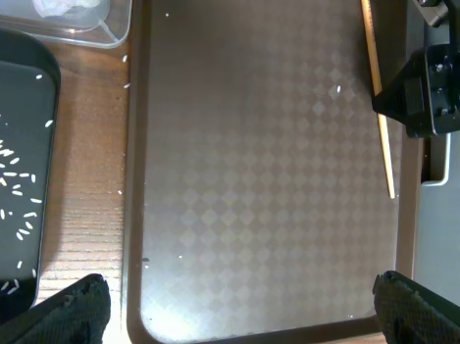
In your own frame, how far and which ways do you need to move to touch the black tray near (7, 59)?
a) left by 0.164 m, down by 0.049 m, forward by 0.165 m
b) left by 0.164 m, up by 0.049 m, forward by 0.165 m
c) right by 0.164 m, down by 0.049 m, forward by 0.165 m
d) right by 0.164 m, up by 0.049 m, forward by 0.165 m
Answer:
b
